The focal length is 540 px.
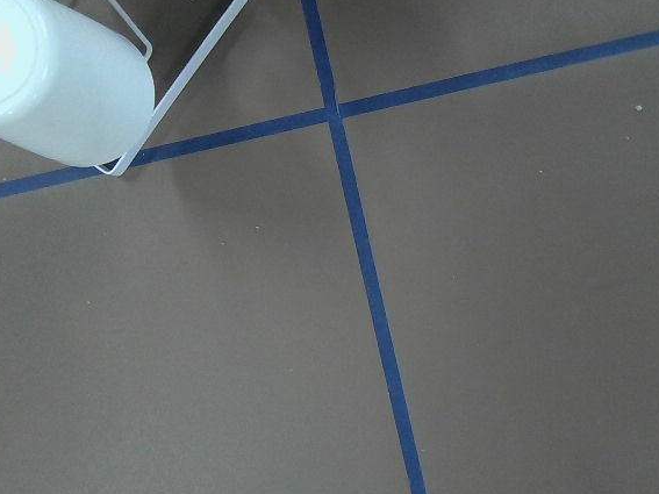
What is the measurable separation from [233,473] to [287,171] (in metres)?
0.21

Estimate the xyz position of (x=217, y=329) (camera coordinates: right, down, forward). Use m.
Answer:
(-0.075, 0.056, 0.367)

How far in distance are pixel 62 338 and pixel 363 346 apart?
0.20 meters

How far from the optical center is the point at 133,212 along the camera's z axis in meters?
0.37

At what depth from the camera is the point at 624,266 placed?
1.158 feet

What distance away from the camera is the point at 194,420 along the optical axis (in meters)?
0.37

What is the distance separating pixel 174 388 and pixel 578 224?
291mm

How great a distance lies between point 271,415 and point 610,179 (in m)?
0.28

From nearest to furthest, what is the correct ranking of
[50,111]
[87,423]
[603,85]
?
1. [50,111]
2. [603,85]
3. [87,423]

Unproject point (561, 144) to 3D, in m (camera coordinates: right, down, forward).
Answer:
(0.153, -0.067, 0.352)

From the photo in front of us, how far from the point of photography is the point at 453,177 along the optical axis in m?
0.36

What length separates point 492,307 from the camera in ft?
1.17

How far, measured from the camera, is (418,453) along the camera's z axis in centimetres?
36.4

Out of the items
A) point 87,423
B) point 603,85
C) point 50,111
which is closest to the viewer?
point 50,111

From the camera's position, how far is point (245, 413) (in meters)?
0.37

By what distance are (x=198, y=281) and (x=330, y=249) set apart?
92 millimetres

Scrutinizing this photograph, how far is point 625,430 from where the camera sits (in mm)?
356

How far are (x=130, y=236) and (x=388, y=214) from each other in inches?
6.87

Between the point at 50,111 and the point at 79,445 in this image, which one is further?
the point at 79,445

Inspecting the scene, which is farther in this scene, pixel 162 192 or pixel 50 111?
pixel 162 192

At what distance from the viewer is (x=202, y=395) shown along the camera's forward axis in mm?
369

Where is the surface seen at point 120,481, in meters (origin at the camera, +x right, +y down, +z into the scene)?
(-0.143, 0.161, 0.374)
